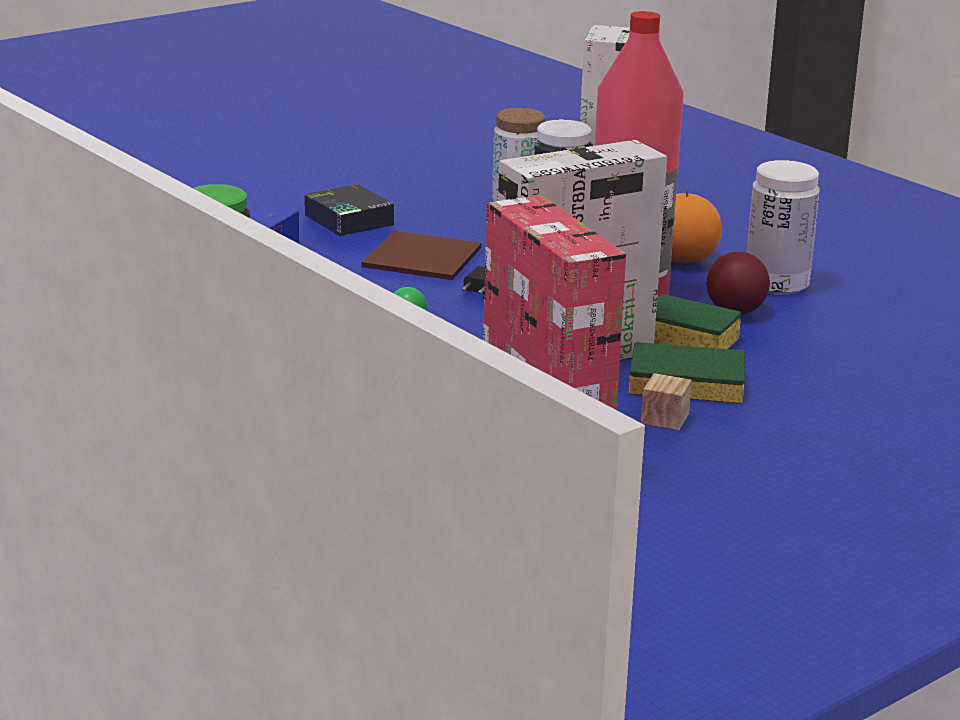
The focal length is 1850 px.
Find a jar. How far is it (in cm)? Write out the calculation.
Location: (784, 223)
Edge pixels: (775, 294), (788, 161)
Size in pixels = sqrt((788 - 775)^2 + (294 - 161)^2) = 134 px
Actual size: about 14.4 cm
Depth = focal length * actual size / size in pixels = 1850 * 14.4 / 134 = 198.8 cm
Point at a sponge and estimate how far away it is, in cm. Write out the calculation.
Location: (695, 323)
Edge pixels: (656, 318), (739, 325)
Size in pixels = sqrt((739 - 656)^2 + (325 - 318)^2) = 83 px
Actual size: about 8.5 cm
Depth = focal length * actual size / size in pixels = 1850 * 8.5 / 83 = 189.5 cm
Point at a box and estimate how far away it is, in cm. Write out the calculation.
Location: (349, 209)
Edge pixels: (309, 217), (389, 202)
Size in pixels = sqrt((389 - 309)^2 + (217 - 202)^2) = 81 px
Actual size: about 9.8 cm
Depth = focal length * actual size / size in pixels = 1850 * 9.8 / 81 = 223.8 cm
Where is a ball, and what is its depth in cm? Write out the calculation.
Location: (738, 282)
Edge pixels: (708, 272), (768, 290)
Size in pixels = sqrt((768 - 708)^2 + (290 - 272)^2) = 63 px
Actual size: about 6.5 cm
Depth = focal length * actual size / size in pixels = 1850 * 6.5 / 63 = 190.9 cm
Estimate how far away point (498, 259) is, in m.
1.66
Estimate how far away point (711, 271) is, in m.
1.94
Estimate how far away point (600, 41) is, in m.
2.09
